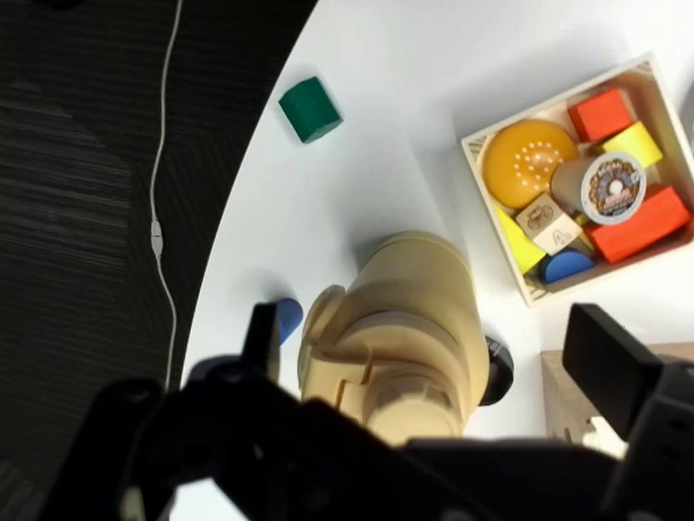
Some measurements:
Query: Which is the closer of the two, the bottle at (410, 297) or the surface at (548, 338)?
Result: The bottle at (410, 297)
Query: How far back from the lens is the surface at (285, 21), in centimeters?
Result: 125.8 cm
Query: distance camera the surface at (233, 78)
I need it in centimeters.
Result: 130.8 cm
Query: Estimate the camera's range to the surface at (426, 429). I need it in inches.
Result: 8.3 in
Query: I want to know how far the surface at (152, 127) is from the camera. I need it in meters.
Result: 1.394 m
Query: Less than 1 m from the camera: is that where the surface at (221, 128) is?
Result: No
